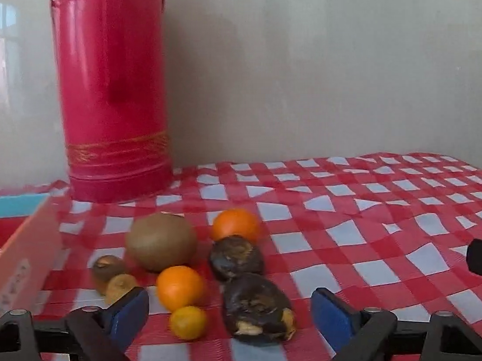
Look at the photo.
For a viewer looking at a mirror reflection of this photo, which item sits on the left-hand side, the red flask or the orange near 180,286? the orange
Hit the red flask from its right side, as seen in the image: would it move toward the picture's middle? no
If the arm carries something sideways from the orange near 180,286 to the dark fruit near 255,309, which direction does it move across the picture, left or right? right
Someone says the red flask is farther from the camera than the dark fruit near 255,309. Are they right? yes
